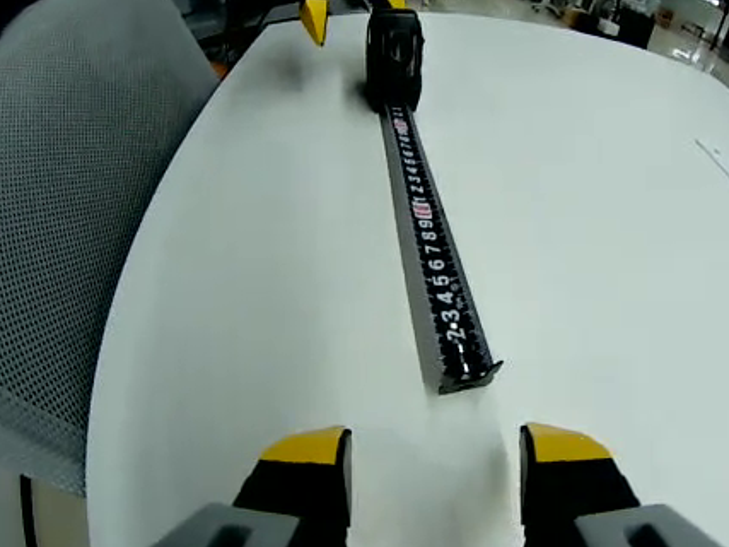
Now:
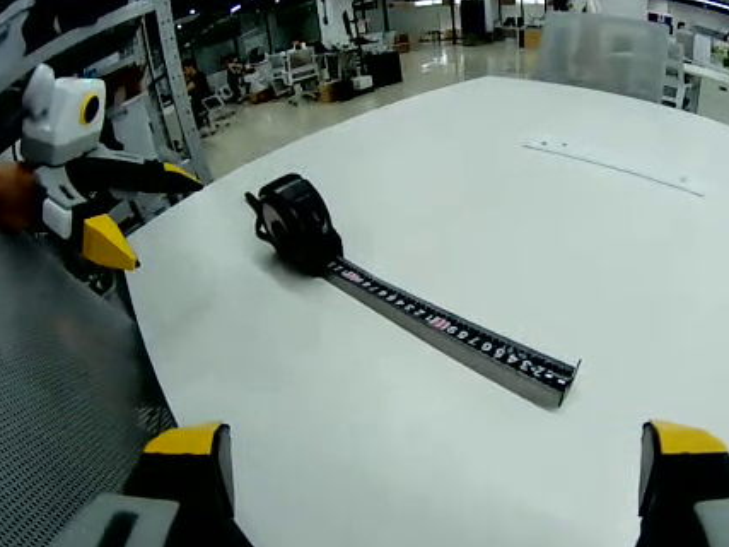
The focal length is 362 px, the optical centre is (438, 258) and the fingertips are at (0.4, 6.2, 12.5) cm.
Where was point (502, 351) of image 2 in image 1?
[446, 281]
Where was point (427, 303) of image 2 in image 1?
[434, 188]
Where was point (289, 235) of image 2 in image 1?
[374, 62]
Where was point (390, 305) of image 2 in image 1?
[402, 165]
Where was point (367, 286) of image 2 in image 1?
[403, 140]
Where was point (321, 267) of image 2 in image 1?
[381, 104]
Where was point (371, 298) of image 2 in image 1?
[394, 150]
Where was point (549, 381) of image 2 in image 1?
[452, 355]
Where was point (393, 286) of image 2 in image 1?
[425, 157]
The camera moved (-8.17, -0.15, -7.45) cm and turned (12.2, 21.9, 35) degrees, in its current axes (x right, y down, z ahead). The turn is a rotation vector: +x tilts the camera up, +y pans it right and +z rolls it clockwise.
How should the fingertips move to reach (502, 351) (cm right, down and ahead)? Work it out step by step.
In image 1: (446, 281)
Lens distortion: small
With the camera's turn undone = (446, 281) rotated by (-12.2, -21.9, -35) degrees = (346, 395)
Parallax in x = 346 − 502 = -156 px
Pixels from centre = 346 − 438 = -92 px
Depth = (focal length × move right − pixels from centre × move ahead) / parallax = (362 × (-8.17) − (-92) × (-7.45)) / (-156) = (-2957.54 − 685.4) / (-156) = -3642.94 / (-156) = 23.4 cm
Right of the camera ≈ 4.3 cm
Down from the camera ≈ 6.2 cm
From the fingertips = (right, down, depth) − fingertips = (4.3, 6.2, 23.4) − (0.4, 6.2, 12.5) = (3.9, 0.0, 10.9) cm
If I closed now, would that point be between the fingertips? no
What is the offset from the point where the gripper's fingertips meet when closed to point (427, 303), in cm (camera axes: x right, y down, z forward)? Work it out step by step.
In image 1: (434, 188)
Lens distortion: small
With the camera's turn undone = (434, 188) rotated by (-12.2, -21.9, -35) degrees = (277, 319)
Parallax in x = 277 − 427 = -150 px
Pixels from centre = 277 − 438 = -161 px
Depth = (focal length × move right − pixels from centre × move ahead) / parallax = (362 × (-8.17) − (-161) × (-7.45)) / (-150) = (-2957.54 − 1199.45) / (-150) = -4156.99 / (-150) = 27.7 cm
Right of the camera = (x − centre x) × depth / focal length = (427 − 438) × 27.7 / 362 = -0.8 cm
Down from the camera = (y − centre y) × depth / focal length = (303 − 258) × 27.7 / 362 = 3.4 cm
From the fingertips = (right, down, depth) − fingertips = (-0.8, 3.4, 27.7) − (0.4, 6.2, 12.5) = (-1.2, -2.8, 15.2) cm
If I closed now, would that point be between the fingertips? no
